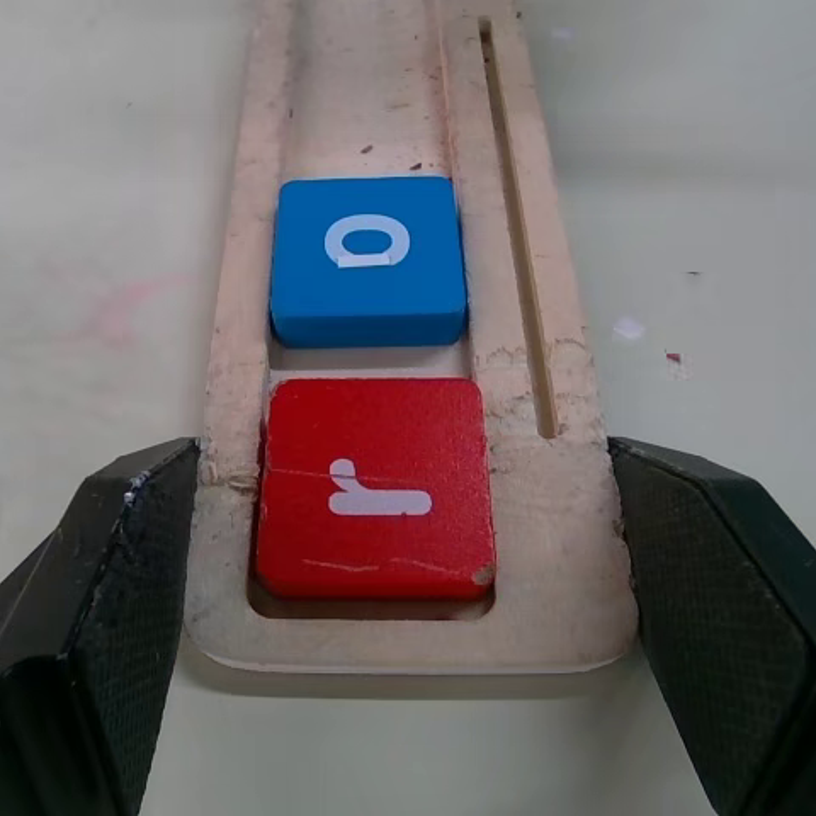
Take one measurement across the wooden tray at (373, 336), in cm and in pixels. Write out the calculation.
Real span ≈ 6.1 cm
Opposite edges: (213, 336), (583, 336)
Span in pixels = 583 - 213 = 370 px
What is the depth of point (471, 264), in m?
0.117
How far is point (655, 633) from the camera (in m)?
0.084
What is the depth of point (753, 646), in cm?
6.6
